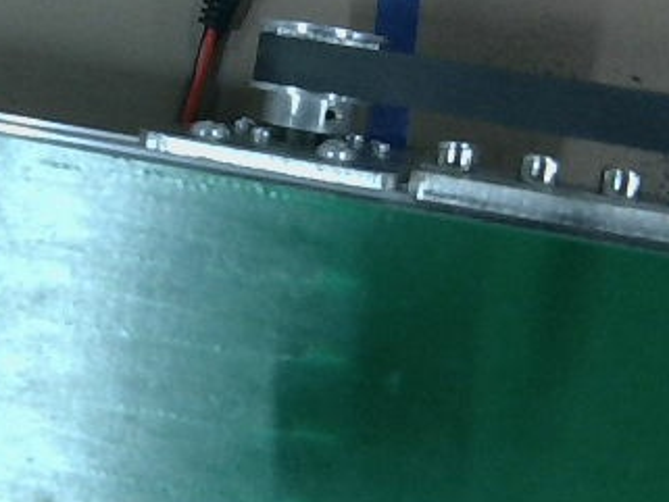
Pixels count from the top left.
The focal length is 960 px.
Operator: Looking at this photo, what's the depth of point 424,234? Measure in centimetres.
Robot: 17.0 centimetres
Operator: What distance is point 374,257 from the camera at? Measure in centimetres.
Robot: 17.2 centimetres
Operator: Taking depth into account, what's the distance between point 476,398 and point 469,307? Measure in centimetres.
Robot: 1.7 centimetres
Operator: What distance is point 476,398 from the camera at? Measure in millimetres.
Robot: 173 millimetres
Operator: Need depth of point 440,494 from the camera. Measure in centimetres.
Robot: 17.7 centimetres
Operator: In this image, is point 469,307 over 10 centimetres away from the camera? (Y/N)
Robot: Y
